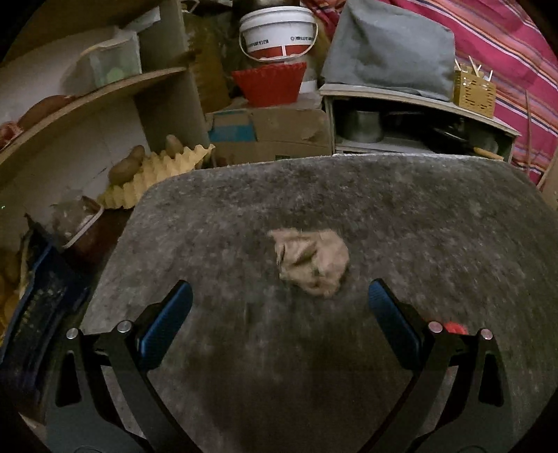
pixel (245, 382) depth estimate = 0.105 m
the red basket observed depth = 0.524 m
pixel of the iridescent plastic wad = not in view
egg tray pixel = (157, 171)
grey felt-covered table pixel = (435, 227)
